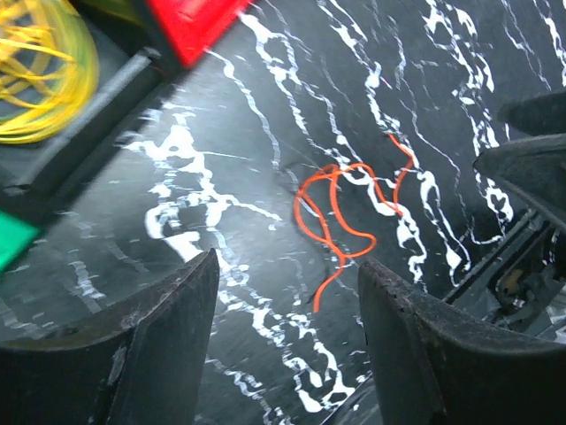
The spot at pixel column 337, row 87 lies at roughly 0.30 metres from the camera.
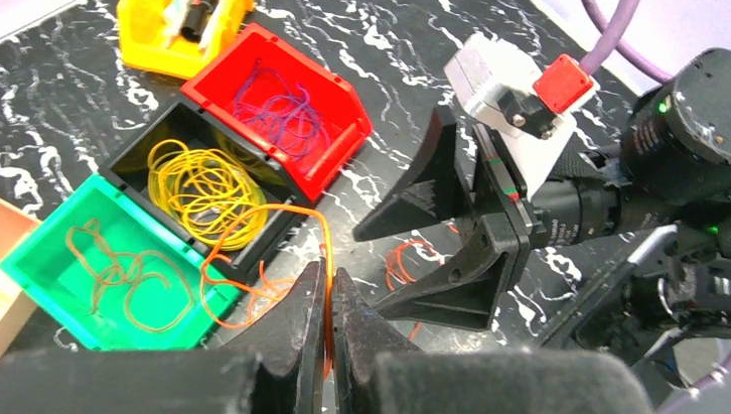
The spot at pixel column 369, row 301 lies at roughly 0.49 metres from the camera.
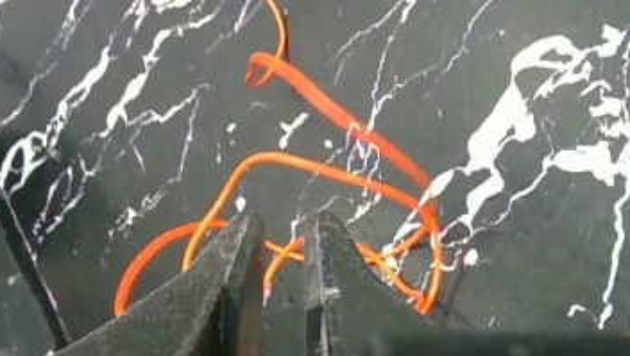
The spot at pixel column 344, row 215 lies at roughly 0.27 metres from the camera.
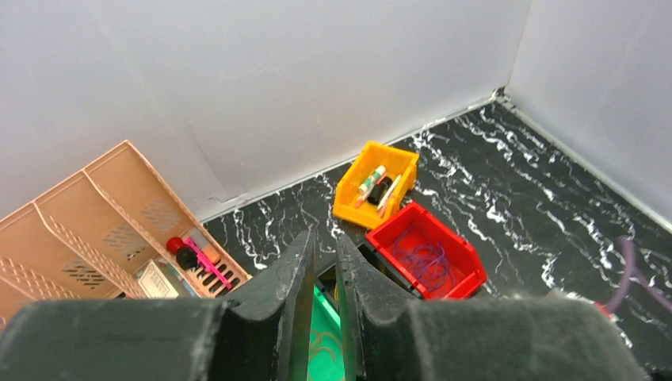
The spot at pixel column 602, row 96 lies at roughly 0.68 metres from the camera.
